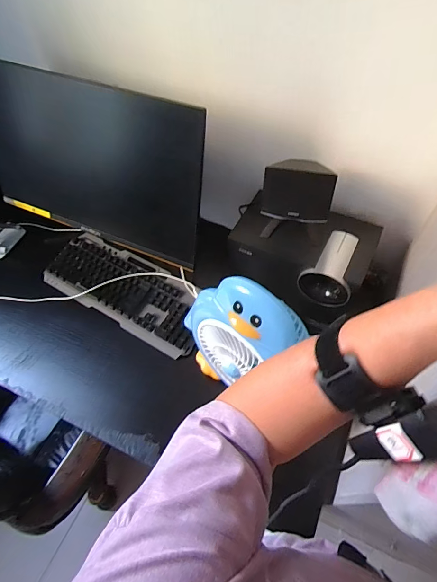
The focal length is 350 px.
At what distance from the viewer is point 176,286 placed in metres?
0.832

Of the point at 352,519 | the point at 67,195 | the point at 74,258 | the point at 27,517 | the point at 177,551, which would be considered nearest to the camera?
the point at 177,551

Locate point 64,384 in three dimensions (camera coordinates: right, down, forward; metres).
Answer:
(-0.327, 0.199, 0.732)

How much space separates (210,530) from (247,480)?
0.044 meters

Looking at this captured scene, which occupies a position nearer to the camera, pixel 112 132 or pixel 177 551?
pixel 177 551

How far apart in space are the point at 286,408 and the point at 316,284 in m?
0.472

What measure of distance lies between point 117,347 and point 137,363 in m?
0.058

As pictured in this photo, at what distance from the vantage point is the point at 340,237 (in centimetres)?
67.7

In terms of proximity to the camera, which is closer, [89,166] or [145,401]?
[145,401]

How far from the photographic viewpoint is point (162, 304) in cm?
80.6

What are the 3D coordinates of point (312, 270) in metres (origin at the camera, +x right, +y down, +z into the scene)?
(0.181, -0.040, 0.663)

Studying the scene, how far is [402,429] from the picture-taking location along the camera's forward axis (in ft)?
0.735

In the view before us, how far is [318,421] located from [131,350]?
0.570 m

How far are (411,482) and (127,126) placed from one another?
1404mm

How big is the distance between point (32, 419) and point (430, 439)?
3.277ft

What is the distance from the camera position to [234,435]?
273 millimetres

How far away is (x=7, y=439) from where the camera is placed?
91.2cm

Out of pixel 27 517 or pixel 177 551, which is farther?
pixel 27 517

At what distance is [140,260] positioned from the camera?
0.885 m

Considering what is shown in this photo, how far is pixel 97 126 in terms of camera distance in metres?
1.284

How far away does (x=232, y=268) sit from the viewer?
2.468 ft

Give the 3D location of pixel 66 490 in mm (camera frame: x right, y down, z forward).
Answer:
(-317, 415, 718)

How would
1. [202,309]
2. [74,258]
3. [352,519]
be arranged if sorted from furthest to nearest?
[352,519]
[74,258]
[202,309]
